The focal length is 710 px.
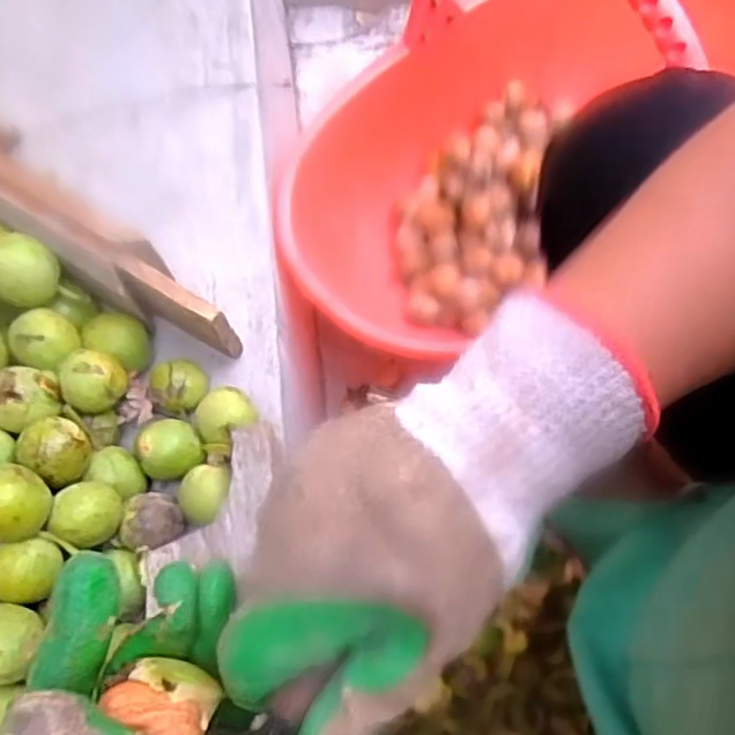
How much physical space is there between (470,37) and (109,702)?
2.348 ft

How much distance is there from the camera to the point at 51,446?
0.476 m

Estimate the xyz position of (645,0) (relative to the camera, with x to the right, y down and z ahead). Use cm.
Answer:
(18.1, -23.2, 47.8)

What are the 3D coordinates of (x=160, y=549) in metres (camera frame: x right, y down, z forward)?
(-0.136, 0.123, 0.470)

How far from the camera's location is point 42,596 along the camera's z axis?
445 mm

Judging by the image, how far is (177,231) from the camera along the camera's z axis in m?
0.656

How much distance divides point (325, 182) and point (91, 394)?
341 mm

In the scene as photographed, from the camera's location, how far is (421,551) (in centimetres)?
20.8

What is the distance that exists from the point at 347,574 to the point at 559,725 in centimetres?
49.1

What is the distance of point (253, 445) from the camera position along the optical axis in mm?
496

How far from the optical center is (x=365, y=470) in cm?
22.2

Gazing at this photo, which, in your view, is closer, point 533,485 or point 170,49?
point 533,485

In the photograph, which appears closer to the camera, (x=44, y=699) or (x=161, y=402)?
(x=44, y=699)

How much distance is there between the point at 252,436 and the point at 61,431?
120 mm

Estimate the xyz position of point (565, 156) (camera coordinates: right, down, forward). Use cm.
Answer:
(10.1, -10.3, 36.5)

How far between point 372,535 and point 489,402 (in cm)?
5.9

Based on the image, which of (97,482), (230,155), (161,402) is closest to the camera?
(97,482)

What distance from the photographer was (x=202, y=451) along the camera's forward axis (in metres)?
0.525

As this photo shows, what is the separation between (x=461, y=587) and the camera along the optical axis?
0.209 meters

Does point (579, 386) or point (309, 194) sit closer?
point (579, 386)

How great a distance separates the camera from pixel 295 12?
3.230 ft

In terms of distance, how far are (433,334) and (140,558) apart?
417mm

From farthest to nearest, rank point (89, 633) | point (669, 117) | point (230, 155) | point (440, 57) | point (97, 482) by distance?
point (440, 57), point (230, 155), point (97, 482), point (669, 117), point (89, 633)
